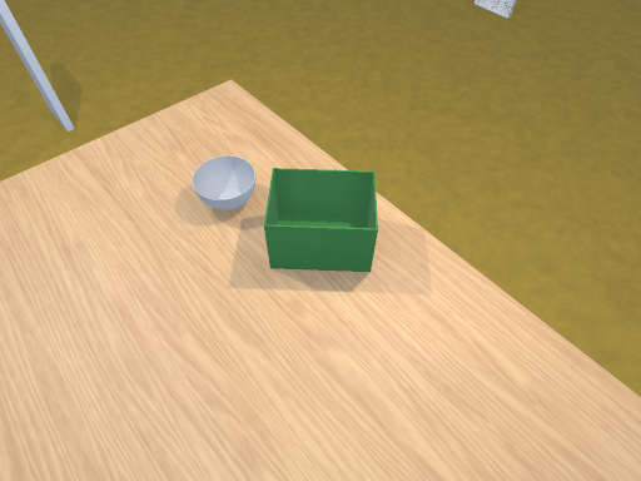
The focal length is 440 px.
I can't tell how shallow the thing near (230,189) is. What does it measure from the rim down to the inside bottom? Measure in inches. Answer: about 2.5 in
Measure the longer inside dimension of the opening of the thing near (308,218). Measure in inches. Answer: about 7.2 in
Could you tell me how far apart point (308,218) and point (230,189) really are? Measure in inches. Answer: about 7.3 in
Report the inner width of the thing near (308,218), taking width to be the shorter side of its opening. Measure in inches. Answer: about 5.2 in
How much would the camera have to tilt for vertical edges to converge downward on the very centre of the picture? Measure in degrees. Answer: about 37 deg
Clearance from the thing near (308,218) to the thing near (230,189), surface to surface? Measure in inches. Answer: about 1.9 in
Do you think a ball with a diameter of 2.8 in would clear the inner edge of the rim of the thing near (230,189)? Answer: yes
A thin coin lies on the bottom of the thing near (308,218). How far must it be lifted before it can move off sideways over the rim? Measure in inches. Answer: about 4.9 in
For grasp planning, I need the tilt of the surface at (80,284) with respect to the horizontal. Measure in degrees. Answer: about 0 deg
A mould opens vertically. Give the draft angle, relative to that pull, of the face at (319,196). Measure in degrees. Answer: about 0 deg
